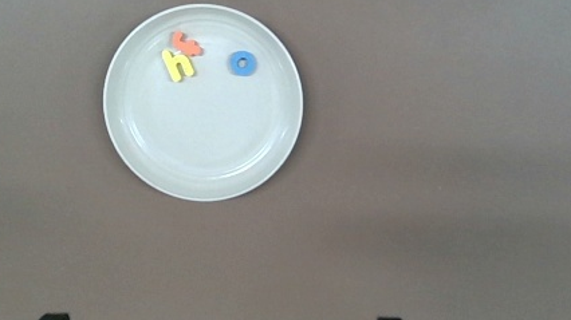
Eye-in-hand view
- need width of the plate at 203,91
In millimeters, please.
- 198 millimeters
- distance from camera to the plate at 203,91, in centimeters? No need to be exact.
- 53 centimeters
